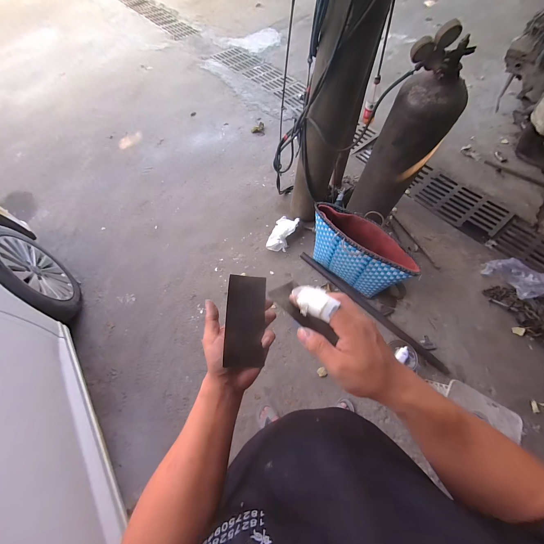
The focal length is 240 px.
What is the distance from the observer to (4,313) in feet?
3.015

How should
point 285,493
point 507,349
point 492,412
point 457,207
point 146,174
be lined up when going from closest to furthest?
point 285,493
point 492,412
point 507,349
point 457,207
point 146,174

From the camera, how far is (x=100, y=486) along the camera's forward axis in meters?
0.815

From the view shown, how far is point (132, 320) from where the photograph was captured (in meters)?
1.476

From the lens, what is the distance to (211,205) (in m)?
1.896

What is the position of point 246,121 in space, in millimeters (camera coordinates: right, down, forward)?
(-252, -1505, 2388)

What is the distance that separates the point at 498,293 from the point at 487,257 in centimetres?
30.9

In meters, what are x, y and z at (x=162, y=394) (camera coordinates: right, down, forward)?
(-0.590, 0.661, 1.287)

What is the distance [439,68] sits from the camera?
79.0 cm

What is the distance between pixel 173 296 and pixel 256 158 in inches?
55.21

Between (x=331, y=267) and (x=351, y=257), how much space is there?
0.194 metres

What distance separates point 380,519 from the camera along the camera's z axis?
0.191 meters

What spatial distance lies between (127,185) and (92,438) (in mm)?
1828

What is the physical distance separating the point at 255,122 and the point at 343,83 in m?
1.630

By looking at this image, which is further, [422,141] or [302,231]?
[302,231]

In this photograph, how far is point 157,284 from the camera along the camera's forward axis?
5.148 ft

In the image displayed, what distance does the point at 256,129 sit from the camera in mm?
2259

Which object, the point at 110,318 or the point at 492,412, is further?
the point at 110,318

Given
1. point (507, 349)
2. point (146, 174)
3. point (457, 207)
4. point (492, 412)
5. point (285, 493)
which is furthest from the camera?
point (146, 174)

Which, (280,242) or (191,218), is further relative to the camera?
(191,218)

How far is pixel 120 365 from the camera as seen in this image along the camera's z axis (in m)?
1.348

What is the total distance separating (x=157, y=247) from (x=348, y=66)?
4.876 ft

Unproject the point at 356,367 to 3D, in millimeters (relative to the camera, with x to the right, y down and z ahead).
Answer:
(85, 96, 239)
